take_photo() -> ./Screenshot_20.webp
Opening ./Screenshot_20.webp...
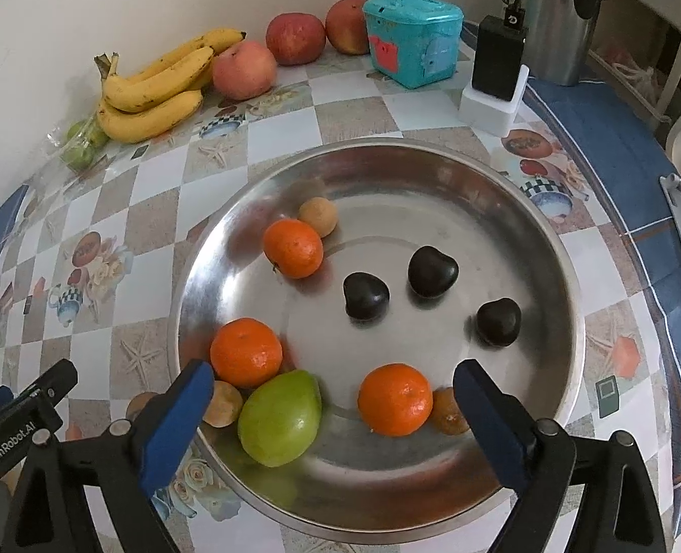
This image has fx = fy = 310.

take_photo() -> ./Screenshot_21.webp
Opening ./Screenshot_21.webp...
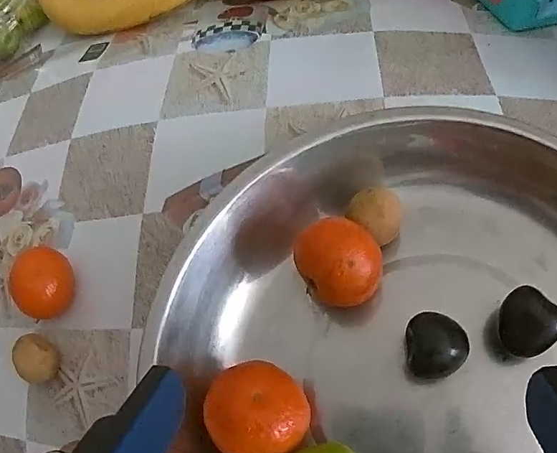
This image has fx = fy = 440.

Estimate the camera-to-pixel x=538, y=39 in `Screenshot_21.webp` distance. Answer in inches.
9.5
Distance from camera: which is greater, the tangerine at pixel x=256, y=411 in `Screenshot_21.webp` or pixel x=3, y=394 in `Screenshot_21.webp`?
pixel x=3, y=394 in `Screenshot_21.webp`
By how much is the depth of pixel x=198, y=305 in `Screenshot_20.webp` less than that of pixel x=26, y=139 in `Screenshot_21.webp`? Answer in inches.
4.0
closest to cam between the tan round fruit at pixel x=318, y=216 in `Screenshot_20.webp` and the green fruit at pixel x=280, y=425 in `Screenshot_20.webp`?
green fruit
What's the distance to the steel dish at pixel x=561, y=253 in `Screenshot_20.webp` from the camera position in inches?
5.6
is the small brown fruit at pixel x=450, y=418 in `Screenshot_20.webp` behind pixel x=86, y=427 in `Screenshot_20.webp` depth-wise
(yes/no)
no
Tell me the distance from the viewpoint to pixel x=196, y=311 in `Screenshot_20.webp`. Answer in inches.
6.7
